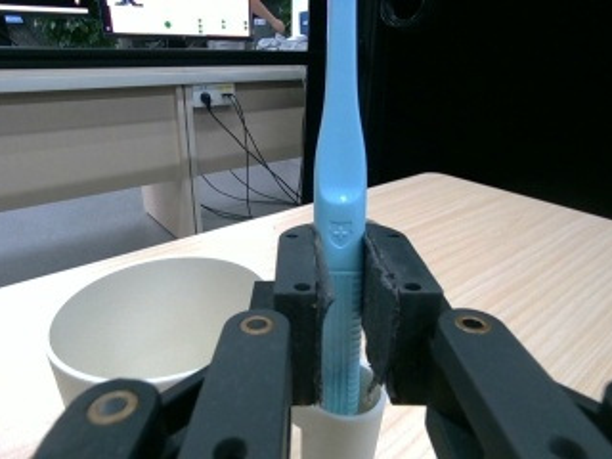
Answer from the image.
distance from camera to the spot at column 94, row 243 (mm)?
Somewhere near 1705 millimeters.
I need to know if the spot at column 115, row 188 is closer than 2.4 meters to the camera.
Yes.
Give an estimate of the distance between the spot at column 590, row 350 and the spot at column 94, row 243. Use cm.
Around 179 centimeters, point to point.
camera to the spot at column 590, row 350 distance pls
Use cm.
It's about 27 centimeters away.
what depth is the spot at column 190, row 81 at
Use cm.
Roughly 133 centimeters from the viewpoint.
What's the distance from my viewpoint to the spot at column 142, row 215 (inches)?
About 77 inches.
